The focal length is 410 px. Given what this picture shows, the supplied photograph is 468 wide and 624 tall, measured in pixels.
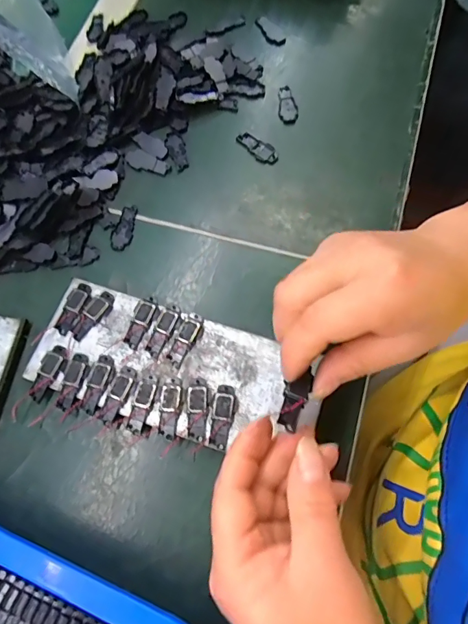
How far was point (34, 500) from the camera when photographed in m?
0.263

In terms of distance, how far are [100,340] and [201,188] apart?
0.147 meters

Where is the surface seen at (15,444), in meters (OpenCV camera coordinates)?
(-0.147, 0.089, 0.275)

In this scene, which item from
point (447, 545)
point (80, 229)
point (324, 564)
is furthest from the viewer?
point (80, 229)

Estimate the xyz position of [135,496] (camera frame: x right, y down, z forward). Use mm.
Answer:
(-62, 116, 258)

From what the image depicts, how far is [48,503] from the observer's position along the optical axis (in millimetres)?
261

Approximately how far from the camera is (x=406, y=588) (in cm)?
25.9

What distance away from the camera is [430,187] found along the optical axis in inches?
27.30

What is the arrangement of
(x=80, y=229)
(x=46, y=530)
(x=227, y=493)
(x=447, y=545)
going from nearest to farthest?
1. (x=227, y=493)
2. (x=447, y=545)
3. (x=46, y=530)
4. (x=80, y=229)

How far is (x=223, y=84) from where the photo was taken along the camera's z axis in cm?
36.5

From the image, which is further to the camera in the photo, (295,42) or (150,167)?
(295,42)

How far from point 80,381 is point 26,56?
0.280 meters

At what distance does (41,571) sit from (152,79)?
37.8cm

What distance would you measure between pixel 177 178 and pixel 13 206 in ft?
0.440

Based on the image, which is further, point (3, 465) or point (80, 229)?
point (80, 229)

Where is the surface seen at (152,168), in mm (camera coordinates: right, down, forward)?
(-68, -120, 345)

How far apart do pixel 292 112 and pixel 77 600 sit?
372mm

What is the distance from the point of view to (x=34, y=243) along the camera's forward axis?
32.0cm

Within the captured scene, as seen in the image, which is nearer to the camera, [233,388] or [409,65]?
[233,388]

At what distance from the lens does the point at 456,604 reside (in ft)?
0.668

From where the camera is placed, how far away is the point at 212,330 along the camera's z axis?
28.4 centimetres

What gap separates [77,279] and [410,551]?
0.296 m

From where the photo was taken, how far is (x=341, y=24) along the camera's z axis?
389mm
